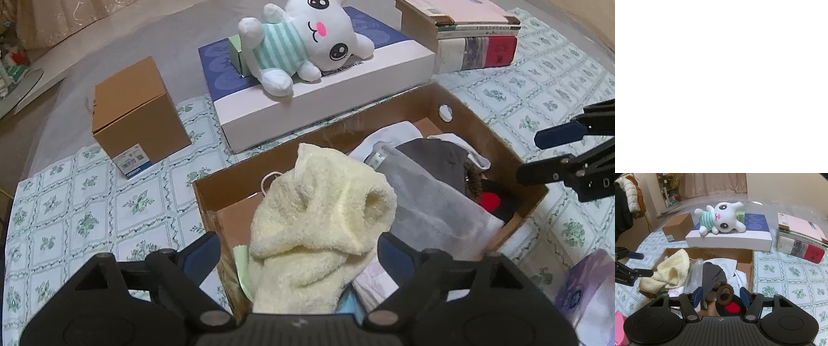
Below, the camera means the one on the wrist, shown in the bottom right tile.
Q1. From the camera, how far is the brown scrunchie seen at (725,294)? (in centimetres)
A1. 25.5 centimetres

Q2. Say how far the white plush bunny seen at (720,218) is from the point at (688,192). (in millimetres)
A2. 1931 millimetres

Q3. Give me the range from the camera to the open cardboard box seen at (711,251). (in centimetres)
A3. 32.7 centimetres

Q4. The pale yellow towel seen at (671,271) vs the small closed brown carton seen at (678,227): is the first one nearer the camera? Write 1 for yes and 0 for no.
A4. 1

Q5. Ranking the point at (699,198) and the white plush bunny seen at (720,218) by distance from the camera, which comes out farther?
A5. The point at (699,198)

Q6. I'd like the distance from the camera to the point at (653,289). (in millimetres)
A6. 238 millimetres

